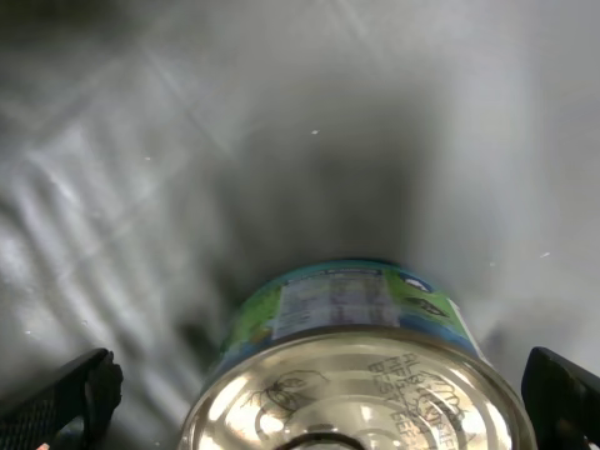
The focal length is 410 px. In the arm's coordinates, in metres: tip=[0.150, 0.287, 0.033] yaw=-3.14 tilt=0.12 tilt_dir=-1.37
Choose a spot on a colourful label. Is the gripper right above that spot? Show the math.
Colourful label: at (340, 293)
Spot straight below the gripper: (316, 369)
Gap right in the image ≈ 0.005 m
Gap up in the image ≈ 0.020 m
Image right, in the arm's axes = (cos(yaw), sin(yaw)) = (cos(-3.14), sin(-3.14)) = (-1.000, -0.002)
Image up, in the arm's axes = (-sin(yaw), cos(yaw)) = (0.002, -1.000)
Move = gap right * image right + gap up * image up = 0.005 * (-1.000, -0.002) + 0.020 * (0.002, -1.000) = (-0.005, -0.020) m
New position = tip + move = (0.150, 0.287) + (-0.005, -0.020) = (0.145, 0.267) m
Length of the move = sqrt((-0.005)^2 + (-0.020)^2) = 0.021 m
Lined up (within 0.02 m)? 0.021 >= 0.02, so no
